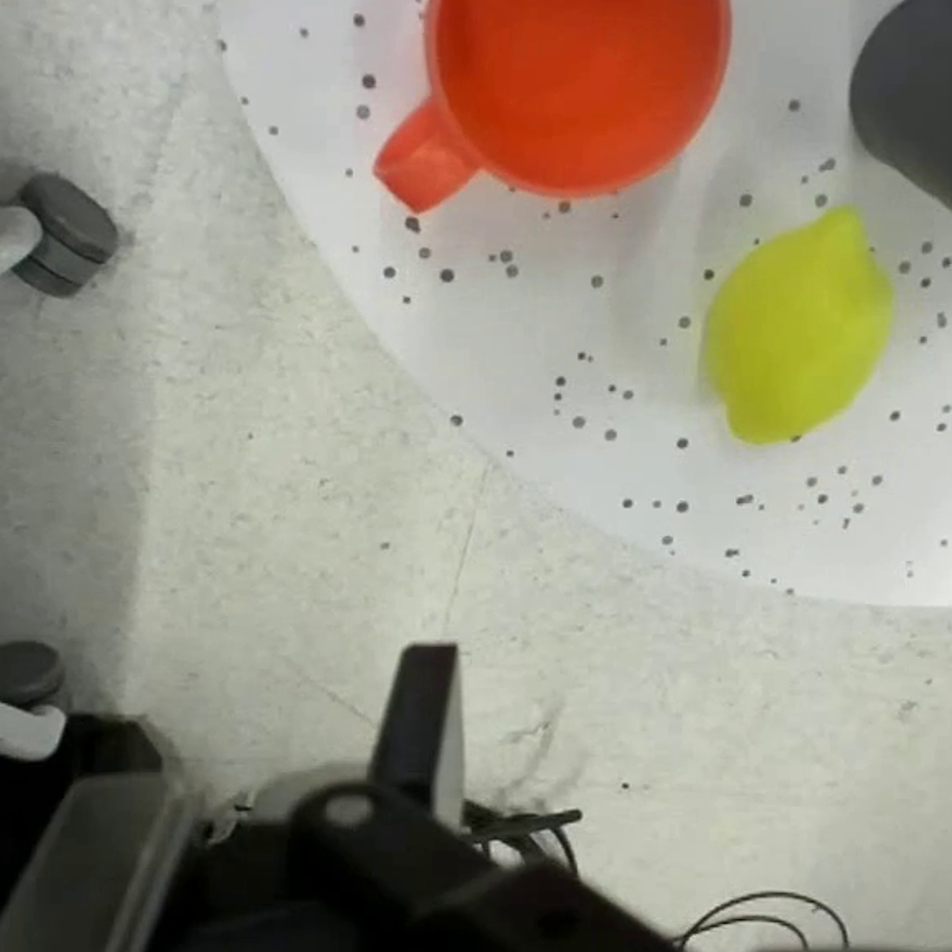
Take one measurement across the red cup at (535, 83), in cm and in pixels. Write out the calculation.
Real size: about 5.6 cm
Opposite edges: (431, 83), (720, 83)
Apparent size = 720 - 431 = 289 px
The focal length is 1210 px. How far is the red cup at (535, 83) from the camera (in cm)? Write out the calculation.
Distance = focal length * real size / apparent size = 1210 * 5.6 / 289 = 23.4 cm
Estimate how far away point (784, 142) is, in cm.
28.0
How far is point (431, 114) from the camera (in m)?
0.243
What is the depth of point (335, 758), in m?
1.009
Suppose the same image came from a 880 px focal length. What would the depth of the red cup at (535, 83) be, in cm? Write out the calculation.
Distance = focal length * real size / apparent size = 880 * 5.6 / 289 = 17.1 cm
